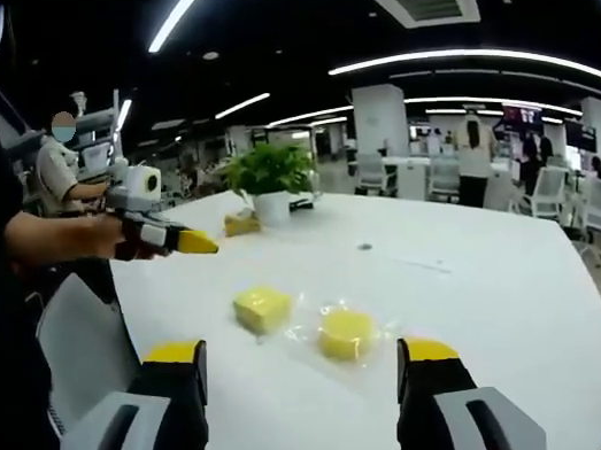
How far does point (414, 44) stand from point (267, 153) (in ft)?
12.102

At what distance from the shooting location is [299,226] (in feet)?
2.961

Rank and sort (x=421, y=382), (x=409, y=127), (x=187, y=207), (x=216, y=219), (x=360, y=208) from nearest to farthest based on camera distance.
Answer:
(x=421, y=382) → (x=360, y=208) → (x=216, y=219) → (x=187, y=207) → (x=409, y=127)

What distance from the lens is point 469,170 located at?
2.171 meters

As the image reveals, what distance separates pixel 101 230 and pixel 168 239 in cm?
10.5

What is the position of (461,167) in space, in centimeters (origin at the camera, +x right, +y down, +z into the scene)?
(179.5, -67.3, 224.3)

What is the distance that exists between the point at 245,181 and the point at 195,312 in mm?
580

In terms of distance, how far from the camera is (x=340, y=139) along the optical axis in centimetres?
558.4

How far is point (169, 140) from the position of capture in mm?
5000

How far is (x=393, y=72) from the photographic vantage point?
429.7 cm

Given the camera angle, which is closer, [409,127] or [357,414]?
[357,414]

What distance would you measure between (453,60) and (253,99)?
4.367m

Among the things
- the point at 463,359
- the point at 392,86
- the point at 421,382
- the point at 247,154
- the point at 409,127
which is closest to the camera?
the point at 421,382

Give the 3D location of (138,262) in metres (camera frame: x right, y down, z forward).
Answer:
(-0.606, 0.132, 0.757)

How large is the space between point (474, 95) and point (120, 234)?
6.986 metres

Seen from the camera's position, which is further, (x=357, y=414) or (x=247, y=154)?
(x=247, y=154)

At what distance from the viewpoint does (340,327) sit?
1.055 feet

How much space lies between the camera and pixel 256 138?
212.23 inches

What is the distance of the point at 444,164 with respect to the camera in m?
2.692

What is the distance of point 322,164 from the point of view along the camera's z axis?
5562 millimetres

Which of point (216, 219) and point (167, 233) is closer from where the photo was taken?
point (167, 233)

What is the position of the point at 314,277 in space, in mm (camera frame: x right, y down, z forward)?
(31, 118, 542)

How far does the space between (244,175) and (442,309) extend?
31.16 inches
